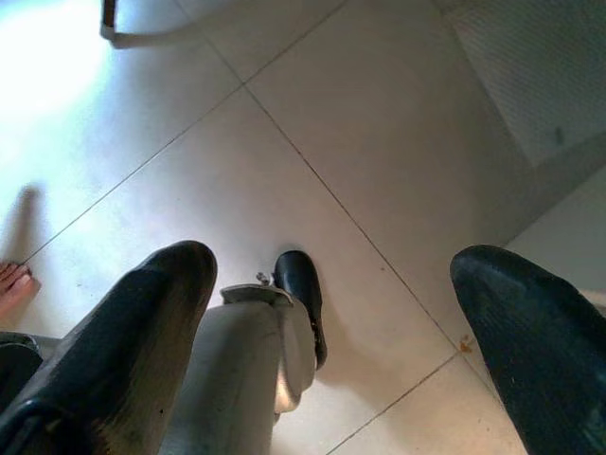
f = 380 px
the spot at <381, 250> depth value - 25 in
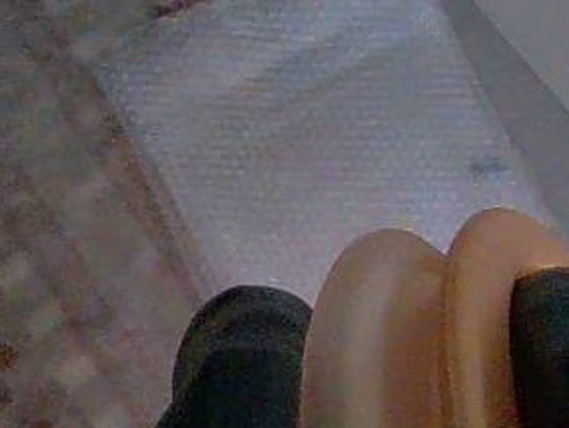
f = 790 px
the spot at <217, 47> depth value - 27 in
